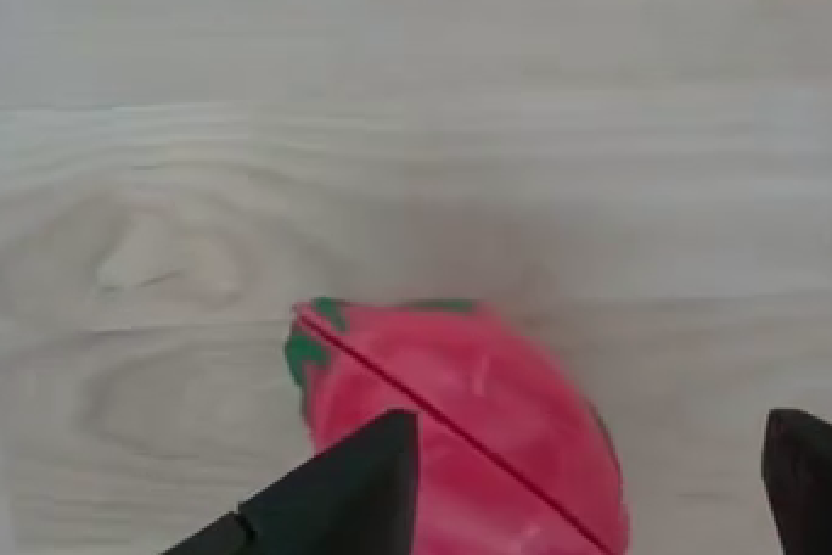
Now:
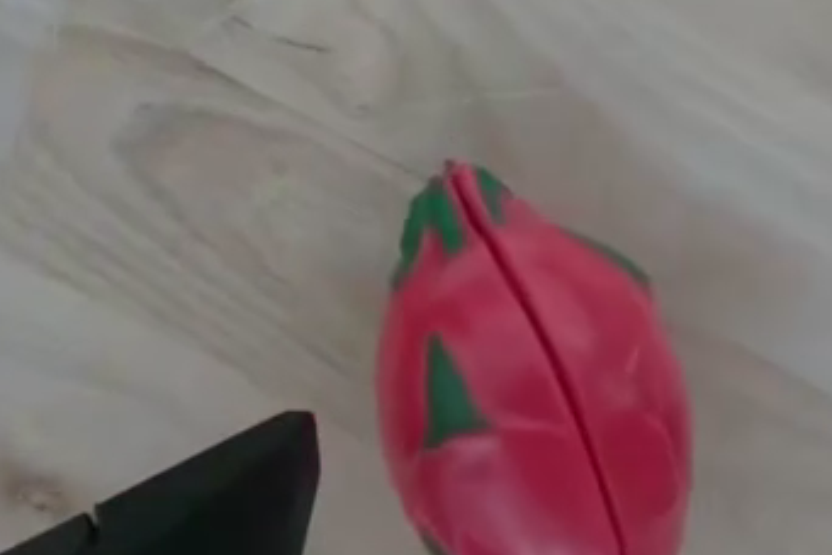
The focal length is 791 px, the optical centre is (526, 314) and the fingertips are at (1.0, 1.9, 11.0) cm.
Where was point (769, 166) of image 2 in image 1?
[551, 159]
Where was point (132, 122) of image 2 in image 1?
[79, 401]
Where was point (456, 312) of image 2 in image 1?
[347, 410]
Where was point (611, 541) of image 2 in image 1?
[542, 503]
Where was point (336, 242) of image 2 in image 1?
[265, 401]
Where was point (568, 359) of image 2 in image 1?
[435, 399]
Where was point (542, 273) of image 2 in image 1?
[395, 348]
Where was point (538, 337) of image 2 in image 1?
[408, 395]
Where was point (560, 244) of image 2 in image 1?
[398, 321]
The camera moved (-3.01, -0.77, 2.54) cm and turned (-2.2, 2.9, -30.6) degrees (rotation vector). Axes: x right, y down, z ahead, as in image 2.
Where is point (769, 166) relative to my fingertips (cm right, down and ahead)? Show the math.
In image 1: (551, 159)
Lens distortion: small
Corrected for the turn = (551, 159) rotated by (2.2, -2.9, 30.6) degrees = (597, 153)
Shift in x = 597 - 769 = -172 px
Pixels from centre = 597 - 526 = 71 px
Depth = (focal length · move right - pixels from centre · move ahead) / shift = (791 · (-3.01) - 71 · 2.54) / (-172) = (-2380.91 - 180.34) / (-172) = -2561.25 / (-172) = 14.9 cm
Right of the camera = (x - centre x) · depth / focal length = (769 - 526) · 14.9 / 791 = 4.6 cm
Down from the camera = (y - centre y) · depth / focal length = (166 - 314) · 14.9 / 791 = -2.8 cm
Offset = (right, down, depth) - fingertips = (4.6, -2.8, 14.9) - (1.0, 1.9, 11.0) = (3.6, -4.7, 3.9) cm
Between the fingers? no
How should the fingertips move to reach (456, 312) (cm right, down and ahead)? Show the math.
In image 1: (347, 410)
Lens distortion: small
Corrected for the turn = (347, 410) rotated by (2.2, -2.9, 30.6) degrees = (290, 266)
Shift in x = 290 - 456 = -166 px
Pixels from centre = 290 - 526 = -236 px
Depth = (focal length · move right - pixels from centre · move ahead) / shift = (791 · (-3.01) - (-236) · 2.54) / (-166) = (-2380.91 - (-599.44)) / (-166) = -1781.47 / (-166) = 10.7 cm
Right of the camera = (x - centre x) · depth / focal length = (456 - 526) · 10.7 / 791 = -0.9 cm
Down from the camera = (y - centre y) · depth / focal length = (312 - 314) · 10.7 / 791 = 0.0 cm
Offset = (right, down, depth) - fingertips = (-0.9, 0.0, 10.7) - (1.0, 1.9, 11.0) = (-1.9, -1.9, -0.3) cm
Between the fingers? no
